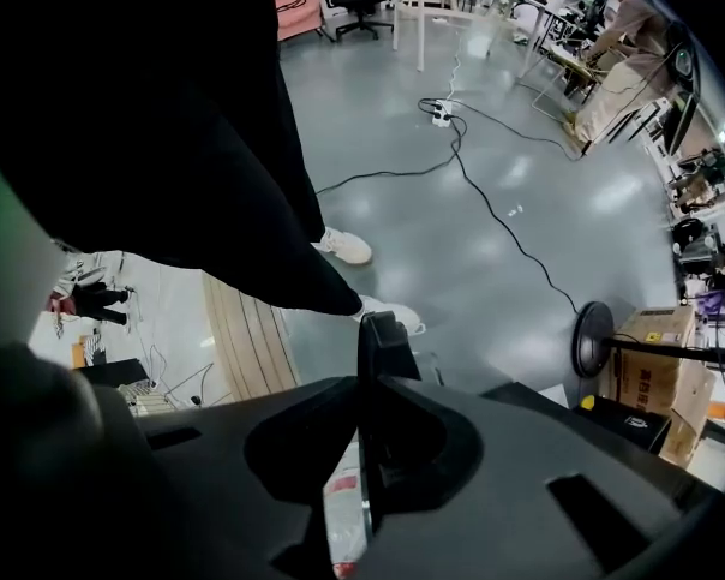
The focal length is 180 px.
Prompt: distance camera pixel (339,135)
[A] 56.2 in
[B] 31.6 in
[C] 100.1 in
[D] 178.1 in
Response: [B]

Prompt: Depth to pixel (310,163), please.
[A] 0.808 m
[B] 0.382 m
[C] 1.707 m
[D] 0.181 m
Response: [A]

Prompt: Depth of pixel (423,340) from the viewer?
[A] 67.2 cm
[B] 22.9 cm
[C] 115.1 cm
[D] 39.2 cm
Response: [A]

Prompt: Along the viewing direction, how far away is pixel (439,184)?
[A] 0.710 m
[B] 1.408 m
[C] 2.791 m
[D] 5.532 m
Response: [A]

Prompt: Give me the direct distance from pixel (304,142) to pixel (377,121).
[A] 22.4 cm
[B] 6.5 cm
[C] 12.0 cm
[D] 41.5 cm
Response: [D]

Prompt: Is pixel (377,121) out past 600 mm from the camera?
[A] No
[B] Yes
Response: [B]

